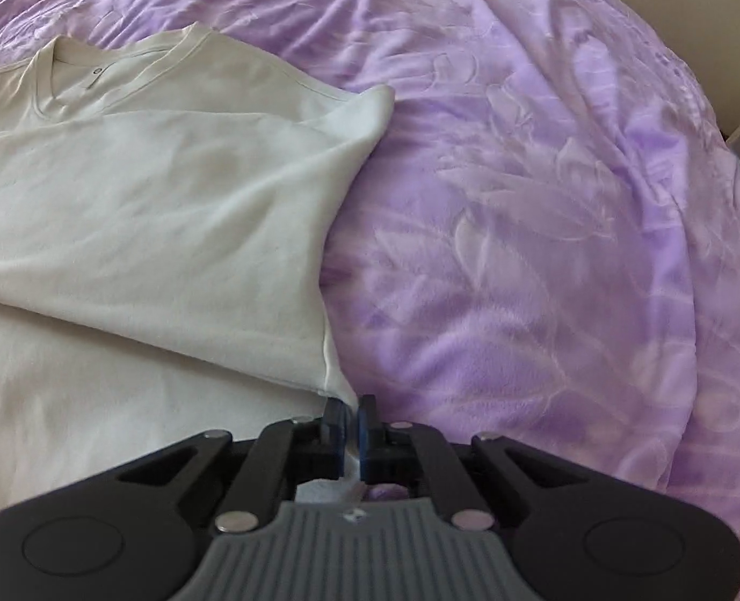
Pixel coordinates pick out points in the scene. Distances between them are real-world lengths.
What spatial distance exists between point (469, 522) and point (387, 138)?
213 millimetres

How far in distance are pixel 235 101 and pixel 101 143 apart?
101mm

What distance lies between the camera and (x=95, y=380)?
151 mm

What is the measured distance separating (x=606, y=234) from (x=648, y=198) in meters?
0.085

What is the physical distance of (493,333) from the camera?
6.30 inches

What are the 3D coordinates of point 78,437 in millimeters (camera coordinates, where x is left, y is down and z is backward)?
(127, 59, -135)

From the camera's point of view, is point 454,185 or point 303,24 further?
point 303,24

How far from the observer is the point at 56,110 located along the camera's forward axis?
231 mm

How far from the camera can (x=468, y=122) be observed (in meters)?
0.232

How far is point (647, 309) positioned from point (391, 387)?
17.3cm

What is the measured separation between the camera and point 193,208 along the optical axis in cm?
19.4

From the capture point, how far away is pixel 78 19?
27.2cm

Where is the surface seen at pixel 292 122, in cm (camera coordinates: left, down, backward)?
(5.0, -11.8, -24.7)

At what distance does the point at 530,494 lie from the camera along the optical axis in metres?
0.061

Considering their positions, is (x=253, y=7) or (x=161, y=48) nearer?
(x=161, y=48)

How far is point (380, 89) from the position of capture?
257 mm

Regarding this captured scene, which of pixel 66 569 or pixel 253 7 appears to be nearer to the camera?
pixel 66 569

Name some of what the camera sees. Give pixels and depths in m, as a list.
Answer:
- bedspread [549, 250]: 0.191 m
